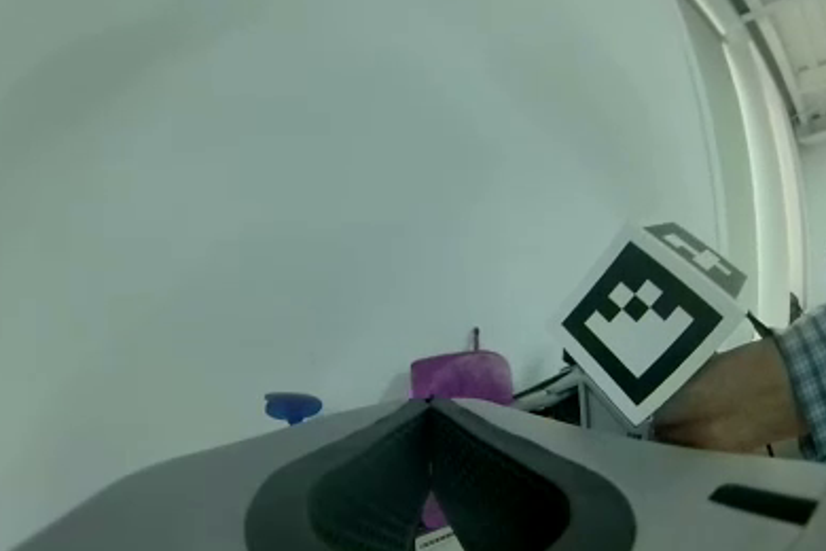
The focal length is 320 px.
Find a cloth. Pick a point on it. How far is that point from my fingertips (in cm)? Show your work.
Where the fingertips would meet: pixel (435, 384), depth ~ 11.0 cm
Cloth: pixel (460, 376), depth ~ 25.0 cm
Ahead = object depth - fingertip depth = 25.0 - 11.0 = 14.0 cm
Right of the fingertips ~ 3.1 cm
Down from the fingertips ~ 6.2 cm
Distance = sqrt(ahead**2 + right**2 + down**2) = sqrt(14.0**2 + 3.1**2 + 6.2**2) = 15.6 cm
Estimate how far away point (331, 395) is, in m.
0.247
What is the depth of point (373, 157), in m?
0.281
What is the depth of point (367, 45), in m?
0.286
